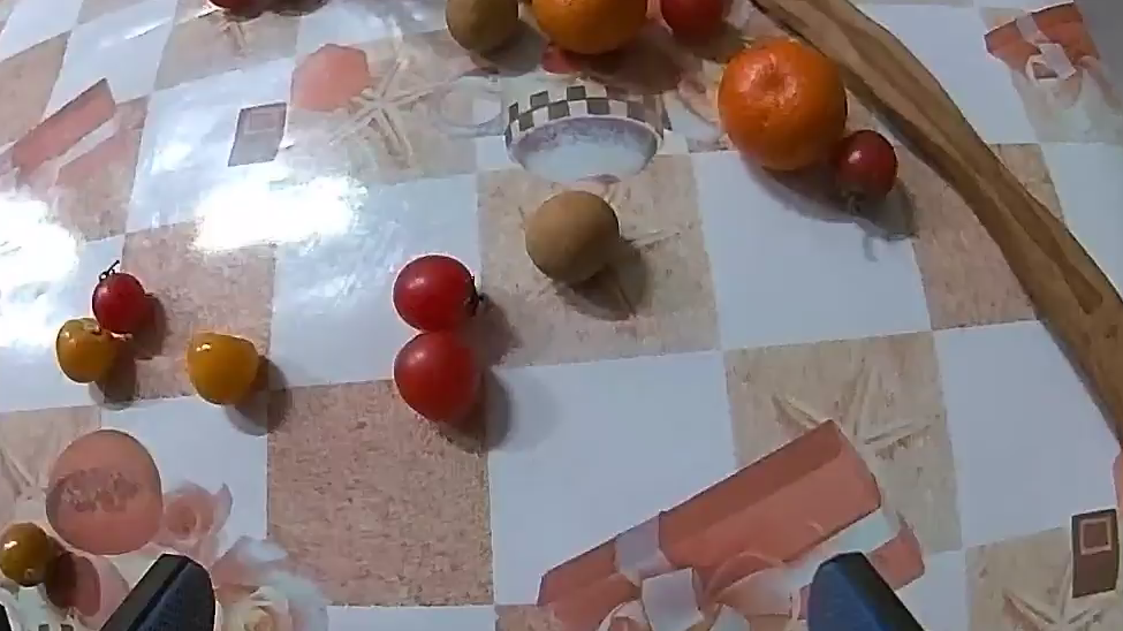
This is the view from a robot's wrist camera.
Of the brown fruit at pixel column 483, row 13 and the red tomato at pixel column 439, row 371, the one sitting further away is the brown fruit.
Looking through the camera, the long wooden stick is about 17 cm away.
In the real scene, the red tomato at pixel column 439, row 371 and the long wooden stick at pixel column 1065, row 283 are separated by 19 cm, point to point.
